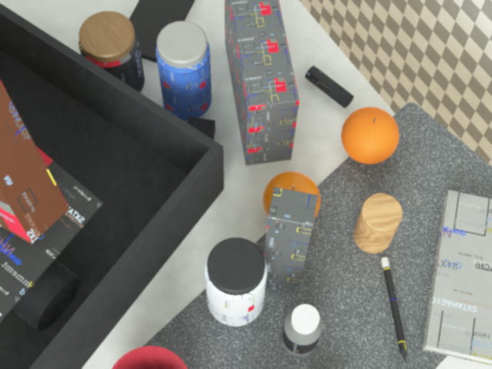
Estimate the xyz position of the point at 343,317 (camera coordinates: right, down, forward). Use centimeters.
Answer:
(11.7, 16.0, 105.1)

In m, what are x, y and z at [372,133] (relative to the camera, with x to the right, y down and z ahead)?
(0.157, -0.064, 1.081)

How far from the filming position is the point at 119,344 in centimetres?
103.4

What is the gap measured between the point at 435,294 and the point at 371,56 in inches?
31.02

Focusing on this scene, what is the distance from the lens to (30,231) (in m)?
0.88

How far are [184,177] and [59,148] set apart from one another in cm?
16.9

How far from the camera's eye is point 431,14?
145.8cm

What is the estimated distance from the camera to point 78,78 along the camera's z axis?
109.7 cm

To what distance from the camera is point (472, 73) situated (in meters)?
1.45

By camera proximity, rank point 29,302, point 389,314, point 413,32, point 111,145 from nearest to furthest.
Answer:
point 29,302 < point 389,314 < point 111,145 < point 413,32

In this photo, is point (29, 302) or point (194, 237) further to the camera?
point (194, 237)

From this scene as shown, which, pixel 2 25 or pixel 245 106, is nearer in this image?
pixel 245 106

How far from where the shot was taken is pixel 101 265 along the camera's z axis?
1.07 metres

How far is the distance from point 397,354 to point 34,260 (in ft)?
1.43

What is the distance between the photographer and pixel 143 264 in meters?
1.00

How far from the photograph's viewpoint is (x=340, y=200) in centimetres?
111.5

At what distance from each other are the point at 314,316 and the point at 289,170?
0.24m
